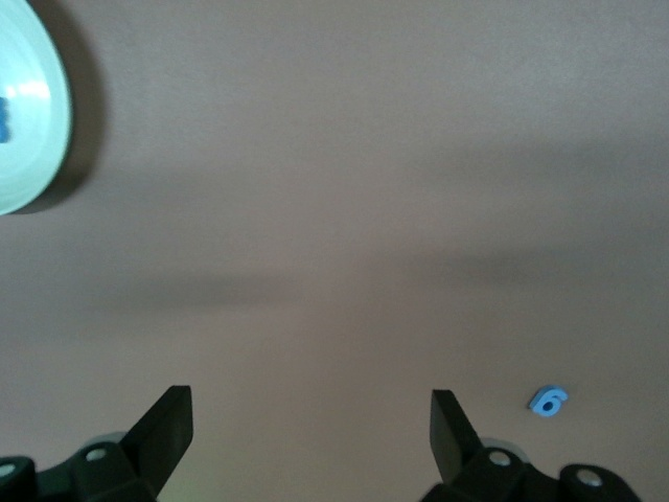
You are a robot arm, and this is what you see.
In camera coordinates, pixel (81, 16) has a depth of 30 cm.
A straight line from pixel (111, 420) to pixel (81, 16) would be 38 cm long.
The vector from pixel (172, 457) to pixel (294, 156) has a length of 25 cm.
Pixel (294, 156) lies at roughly 33 cm from the camera.
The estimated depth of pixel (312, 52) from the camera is 31 cm.
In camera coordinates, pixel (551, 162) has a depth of 33 cm.
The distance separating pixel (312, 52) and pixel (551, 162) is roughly 21 cm.
